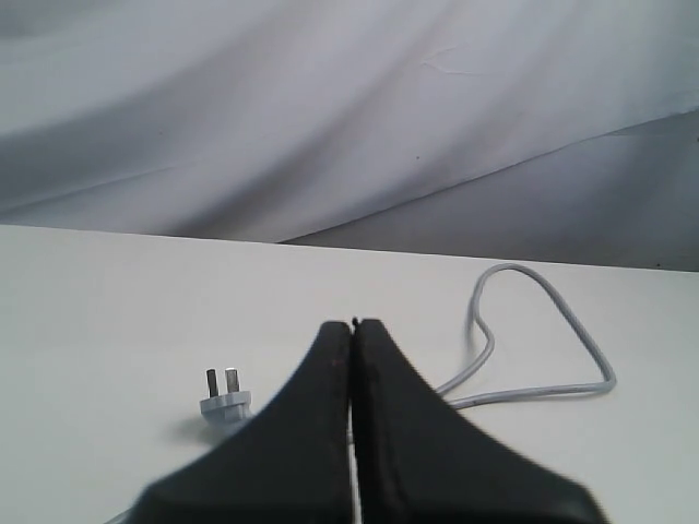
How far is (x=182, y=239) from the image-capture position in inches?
28.07

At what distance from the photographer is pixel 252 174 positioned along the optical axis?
2.994ft

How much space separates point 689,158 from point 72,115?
1.062 m

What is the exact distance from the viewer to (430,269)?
2.255ft

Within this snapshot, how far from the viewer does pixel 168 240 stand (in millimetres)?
706

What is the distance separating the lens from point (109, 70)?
32.63 inches

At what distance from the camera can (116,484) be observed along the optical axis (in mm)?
351

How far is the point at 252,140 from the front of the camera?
0.891 meters

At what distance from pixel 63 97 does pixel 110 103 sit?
2.68 inches

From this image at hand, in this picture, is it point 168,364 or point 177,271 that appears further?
point 177,271

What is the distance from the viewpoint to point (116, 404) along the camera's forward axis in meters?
0.418

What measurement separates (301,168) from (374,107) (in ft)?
0.521

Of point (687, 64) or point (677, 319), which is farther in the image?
point (687, 64)

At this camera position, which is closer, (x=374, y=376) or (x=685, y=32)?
(x=374, y=376)

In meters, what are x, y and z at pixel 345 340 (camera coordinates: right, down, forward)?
(0.000, 0.020, 0.104)

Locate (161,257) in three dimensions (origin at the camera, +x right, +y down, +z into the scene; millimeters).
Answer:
(-228, 24, 660)

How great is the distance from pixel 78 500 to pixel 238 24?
27.31 inches

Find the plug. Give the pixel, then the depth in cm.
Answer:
(224,401), 38.3 cm
